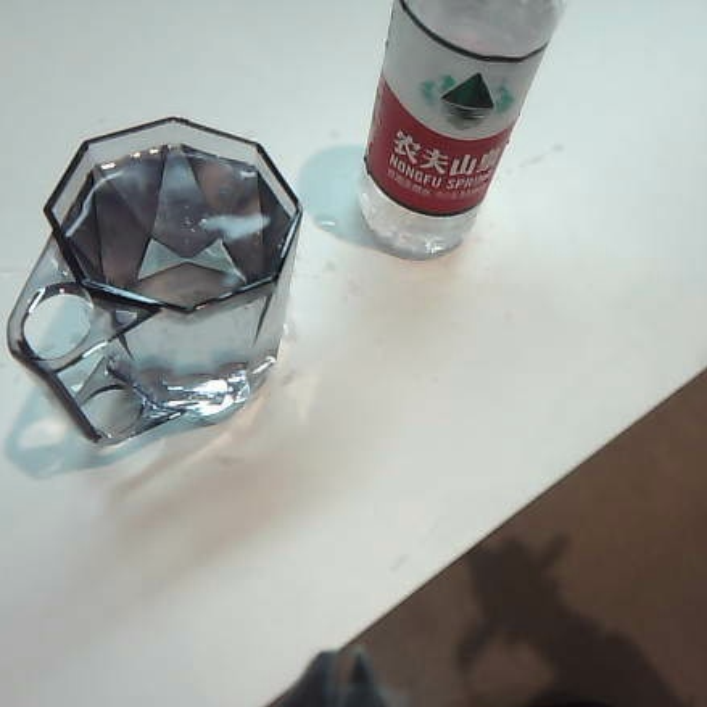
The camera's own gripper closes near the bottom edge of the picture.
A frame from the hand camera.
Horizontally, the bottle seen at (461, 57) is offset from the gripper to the right.
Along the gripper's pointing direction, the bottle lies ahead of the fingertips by 24.6 cm.
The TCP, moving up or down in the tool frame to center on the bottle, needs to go 5.4 cm up.
